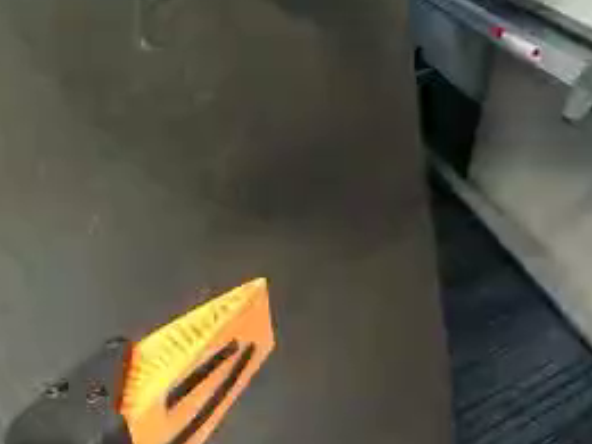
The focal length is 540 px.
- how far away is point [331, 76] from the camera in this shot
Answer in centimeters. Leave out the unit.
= 29.4
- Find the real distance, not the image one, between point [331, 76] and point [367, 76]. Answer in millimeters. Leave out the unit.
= 29
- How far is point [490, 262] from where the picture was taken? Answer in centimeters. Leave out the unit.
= 133.9
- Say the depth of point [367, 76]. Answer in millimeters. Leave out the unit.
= 313
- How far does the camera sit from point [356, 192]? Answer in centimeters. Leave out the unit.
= 34.5
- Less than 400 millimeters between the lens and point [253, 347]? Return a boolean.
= True
